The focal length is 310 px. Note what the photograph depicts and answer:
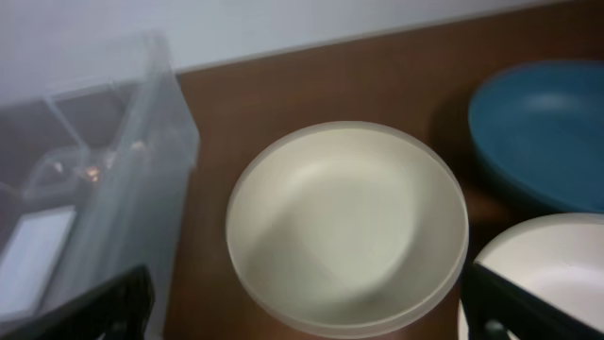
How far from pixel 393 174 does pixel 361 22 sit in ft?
1.065

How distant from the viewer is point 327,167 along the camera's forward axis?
0.339 m

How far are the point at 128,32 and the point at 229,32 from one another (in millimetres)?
167

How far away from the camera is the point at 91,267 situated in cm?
16.4

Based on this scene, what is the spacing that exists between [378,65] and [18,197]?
20.87 inches

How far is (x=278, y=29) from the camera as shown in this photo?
1.696 feet

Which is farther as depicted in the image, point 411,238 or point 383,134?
point 383,134

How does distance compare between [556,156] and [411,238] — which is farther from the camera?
[556,156]

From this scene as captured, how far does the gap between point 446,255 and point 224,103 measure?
1.185 ft

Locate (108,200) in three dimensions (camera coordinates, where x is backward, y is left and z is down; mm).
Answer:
(-194, 122, 20)

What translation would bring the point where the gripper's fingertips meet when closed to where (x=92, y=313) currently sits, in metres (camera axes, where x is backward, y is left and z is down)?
(0.026, 0.047, -0.002)

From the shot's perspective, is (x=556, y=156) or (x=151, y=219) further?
(x=556, y=156)

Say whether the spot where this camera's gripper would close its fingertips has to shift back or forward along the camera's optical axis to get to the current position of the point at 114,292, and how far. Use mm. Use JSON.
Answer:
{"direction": "back", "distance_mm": 18}

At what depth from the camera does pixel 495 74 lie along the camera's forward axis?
1.336ft

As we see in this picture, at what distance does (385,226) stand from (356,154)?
0.083 m

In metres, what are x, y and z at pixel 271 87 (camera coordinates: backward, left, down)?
(-0.468, 0.043, -0.125)

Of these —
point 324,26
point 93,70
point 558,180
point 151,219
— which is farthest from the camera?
point 324,26

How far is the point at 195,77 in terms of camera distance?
1.710ft

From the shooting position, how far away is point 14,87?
1.210 feet

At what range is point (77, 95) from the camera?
380 millimetres

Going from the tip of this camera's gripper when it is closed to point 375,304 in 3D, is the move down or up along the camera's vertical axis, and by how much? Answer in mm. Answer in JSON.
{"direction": "down", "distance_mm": 78}

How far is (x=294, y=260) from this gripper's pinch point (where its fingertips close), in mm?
201

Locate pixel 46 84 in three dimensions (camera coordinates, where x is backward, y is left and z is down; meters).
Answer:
(-0.371, 0.309, -0.103)

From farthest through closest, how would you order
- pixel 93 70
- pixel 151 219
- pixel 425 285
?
1. pixel 93 70
2. pixel 151 219
3. pixel 425 285

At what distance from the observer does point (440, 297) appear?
0.215 meters

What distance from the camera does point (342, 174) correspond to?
0.335 meters

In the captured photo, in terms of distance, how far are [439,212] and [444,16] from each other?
1.345 ft
